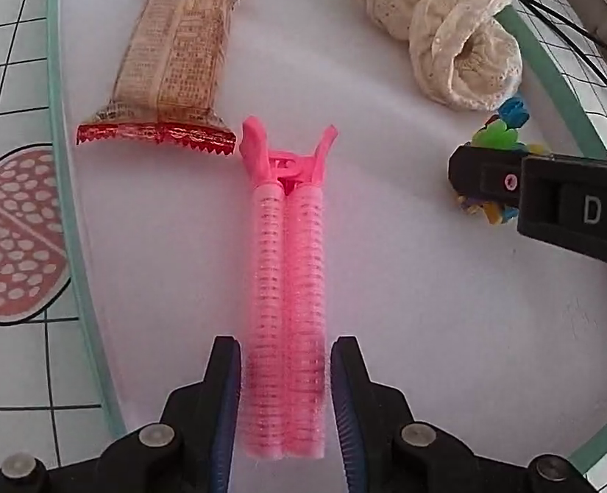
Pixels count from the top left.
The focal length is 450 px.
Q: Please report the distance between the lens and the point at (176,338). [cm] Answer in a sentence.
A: I'd estimate 14.0cm.
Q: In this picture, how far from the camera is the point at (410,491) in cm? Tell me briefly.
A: Maybe 7.0cm.
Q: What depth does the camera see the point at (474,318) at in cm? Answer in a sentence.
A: It's 16.8cm away.
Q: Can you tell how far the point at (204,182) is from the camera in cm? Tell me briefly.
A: Roughly 16.0cm from the viewpoint.
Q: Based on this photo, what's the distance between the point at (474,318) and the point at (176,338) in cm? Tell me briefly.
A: roughly 11.2cm
